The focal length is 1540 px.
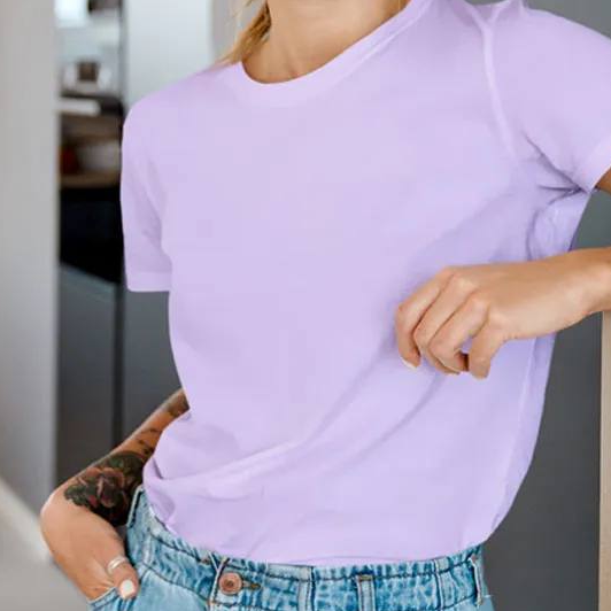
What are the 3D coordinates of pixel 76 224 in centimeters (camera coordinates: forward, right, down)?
(365, -54, -19)

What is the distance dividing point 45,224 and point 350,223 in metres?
2.96

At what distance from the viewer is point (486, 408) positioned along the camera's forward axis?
1.12 m

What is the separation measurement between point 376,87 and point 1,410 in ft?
11.5

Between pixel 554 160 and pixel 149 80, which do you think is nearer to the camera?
pixel 554 160

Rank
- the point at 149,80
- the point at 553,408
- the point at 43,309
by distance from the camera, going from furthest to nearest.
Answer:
the point at 43,309
the point at 149,80
the point at 553,408

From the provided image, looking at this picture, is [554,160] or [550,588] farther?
[550,588]

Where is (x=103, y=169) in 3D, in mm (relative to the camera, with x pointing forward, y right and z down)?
(3436, -448, -303)

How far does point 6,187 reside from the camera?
4.33 meters

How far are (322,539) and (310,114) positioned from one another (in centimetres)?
30

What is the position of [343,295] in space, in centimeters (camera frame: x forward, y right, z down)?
(109, 3, -1)

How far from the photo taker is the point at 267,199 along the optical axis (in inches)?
43.8

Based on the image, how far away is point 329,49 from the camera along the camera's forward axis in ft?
3.84

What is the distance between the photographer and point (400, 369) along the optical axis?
3.55 feet

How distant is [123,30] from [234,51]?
2.11 metres

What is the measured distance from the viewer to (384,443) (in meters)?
1.08

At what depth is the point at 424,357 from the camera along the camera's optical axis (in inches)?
41.3

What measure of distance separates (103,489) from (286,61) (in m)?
0.39

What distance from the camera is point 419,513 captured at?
1.08 m

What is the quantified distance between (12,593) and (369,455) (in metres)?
2.77

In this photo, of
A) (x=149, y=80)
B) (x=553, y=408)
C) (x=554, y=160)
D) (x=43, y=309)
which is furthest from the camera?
(x=43, y=309)

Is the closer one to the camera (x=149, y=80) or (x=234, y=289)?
(x=234, y=289)

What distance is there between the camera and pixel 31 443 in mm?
4106
